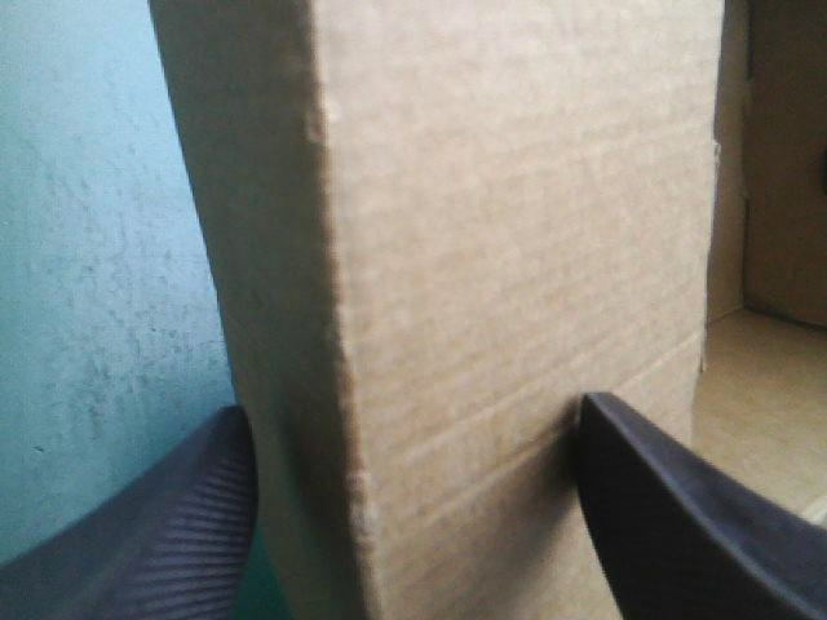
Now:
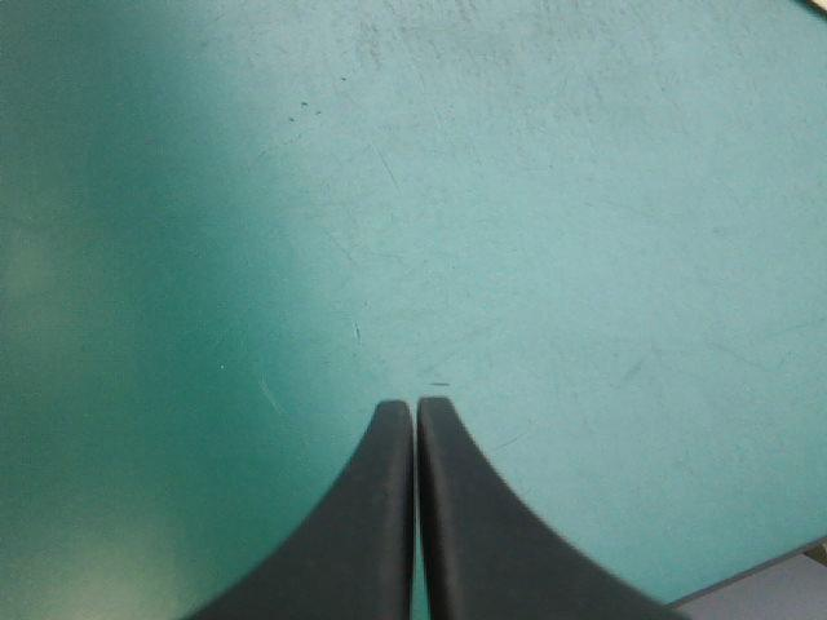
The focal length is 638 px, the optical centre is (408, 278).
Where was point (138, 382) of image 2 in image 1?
out of view
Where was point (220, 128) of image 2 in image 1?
out of view
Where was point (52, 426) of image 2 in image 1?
out of view
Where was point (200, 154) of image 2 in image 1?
out of view
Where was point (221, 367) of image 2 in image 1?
out of view
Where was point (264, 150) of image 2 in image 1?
out of view
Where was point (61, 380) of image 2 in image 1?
out of view
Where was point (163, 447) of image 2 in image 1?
out of view
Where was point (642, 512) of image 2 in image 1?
out of view
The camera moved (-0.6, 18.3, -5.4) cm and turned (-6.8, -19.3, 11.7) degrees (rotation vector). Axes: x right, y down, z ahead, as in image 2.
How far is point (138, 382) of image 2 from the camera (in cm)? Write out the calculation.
Match in image 1: out of view, so can't triangulate
Depth by eye ≈ 32.3 cm
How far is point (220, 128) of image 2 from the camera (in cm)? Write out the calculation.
Match in image 1: out of view, so can't triangulate
Depth by eye ≈ 37.6 cm
